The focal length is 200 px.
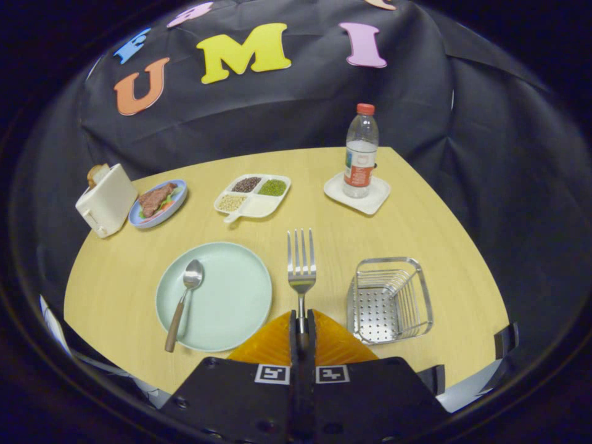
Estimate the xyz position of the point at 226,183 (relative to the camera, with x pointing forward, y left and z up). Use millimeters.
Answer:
(535, 199, 126)

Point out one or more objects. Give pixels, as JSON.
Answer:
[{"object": "fork", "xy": [301, 271]}]

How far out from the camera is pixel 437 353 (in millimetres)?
154

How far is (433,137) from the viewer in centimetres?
66.3

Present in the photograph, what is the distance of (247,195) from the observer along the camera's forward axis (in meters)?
0.449

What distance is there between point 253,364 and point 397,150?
968mm

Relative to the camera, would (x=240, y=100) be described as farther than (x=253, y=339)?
Yes

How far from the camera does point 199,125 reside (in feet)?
2.131

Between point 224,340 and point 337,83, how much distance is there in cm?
91.9

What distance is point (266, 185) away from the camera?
48.0 cm

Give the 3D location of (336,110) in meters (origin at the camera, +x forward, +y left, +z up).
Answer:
(0.666, -0.153, 0.519)

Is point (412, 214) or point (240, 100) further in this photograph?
point (240, 100)

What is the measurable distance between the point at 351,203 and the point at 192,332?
40.2cm

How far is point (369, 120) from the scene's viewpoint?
0.988 feet

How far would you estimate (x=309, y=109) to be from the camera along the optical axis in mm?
664

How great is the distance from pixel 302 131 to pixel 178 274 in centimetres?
72.6

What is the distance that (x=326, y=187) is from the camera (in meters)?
0.456

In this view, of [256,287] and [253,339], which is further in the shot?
[256,287]
